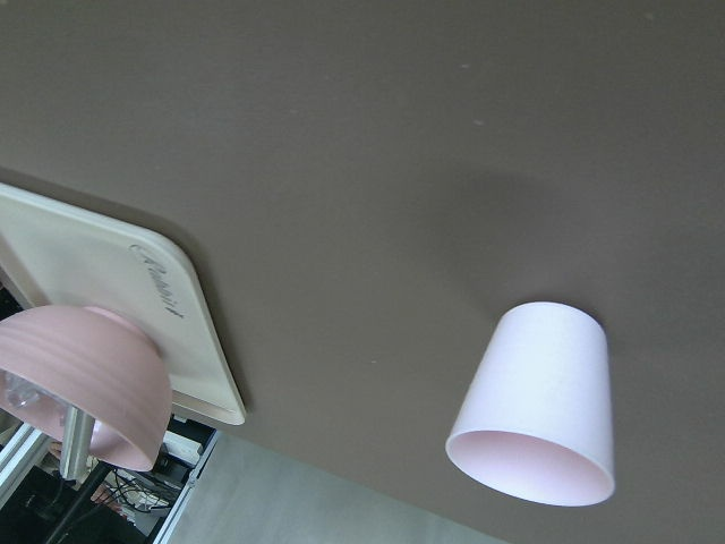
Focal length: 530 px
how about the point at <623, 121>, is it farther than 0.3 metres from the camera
No
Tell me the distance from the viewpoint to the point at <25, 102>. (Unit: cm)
31.2 centimetres
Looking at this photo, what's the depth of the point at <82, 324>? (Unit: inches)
17.5 inches
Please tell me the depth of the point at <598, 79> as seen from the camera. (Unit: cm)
18.7 centimetres
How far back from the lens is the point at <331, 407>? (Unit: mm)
485 millimetres
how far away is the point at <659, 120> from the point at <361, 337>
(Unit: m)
0.235 metres
